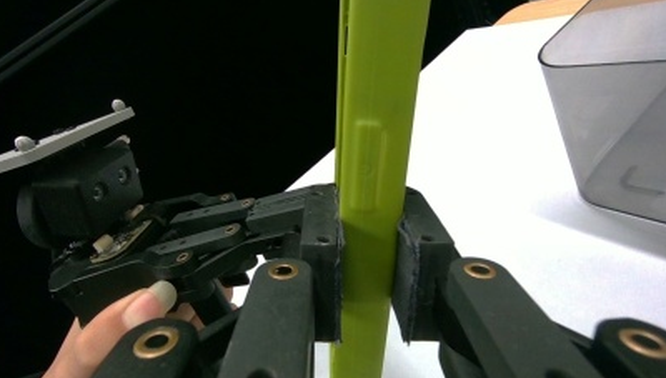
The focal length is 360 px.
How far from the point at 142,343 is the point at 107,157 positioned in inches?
5.98

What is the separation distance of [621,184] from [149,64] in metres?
1.052

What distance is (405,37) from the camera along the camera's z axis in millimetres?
71

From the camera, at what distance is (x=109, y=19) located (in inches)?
35.19

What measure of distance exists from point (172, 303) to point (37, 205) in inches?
2.84

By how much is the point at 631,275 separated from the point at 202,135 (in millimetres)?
1055

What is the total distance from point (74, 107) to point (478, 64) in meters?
0.967

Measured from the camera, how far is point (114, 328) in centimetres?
13.7

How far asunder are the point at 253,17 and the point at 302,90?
0.832ft

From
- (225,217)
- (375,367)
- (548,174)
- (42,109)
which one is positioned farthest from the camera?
(42,109)

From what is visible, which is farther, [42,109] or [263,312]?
[42,109]

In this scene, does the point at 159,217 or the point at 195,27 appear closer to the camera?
the point at 159,217

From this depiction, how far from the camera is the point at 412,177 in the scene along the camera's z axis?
13.28 inches

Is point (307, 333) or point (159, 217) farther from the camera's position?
point (159, 217)

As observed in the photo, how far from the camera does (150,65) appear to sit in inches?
37.76

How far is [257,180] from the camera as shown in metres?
1.183

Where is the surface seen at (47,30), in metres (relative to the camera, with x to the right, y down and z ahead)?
(-0.681, -0.378, 0.855)

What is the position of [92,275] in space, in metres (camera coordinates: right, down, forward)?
(-0.101, 0.036, 0.150)

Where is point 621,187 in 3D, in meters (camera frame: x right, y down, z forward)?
(0.153, -0.001, 0.191)

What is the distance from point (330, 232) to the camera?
0.271 feet

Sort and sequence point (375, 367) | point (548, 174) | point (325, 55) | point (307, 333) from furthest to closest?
point (325, 55), point (548, 174), point (375, 367), point (307, 333)

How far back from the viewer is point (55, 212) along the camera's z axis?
15.5cm

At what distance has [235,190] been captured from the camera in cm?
115.9
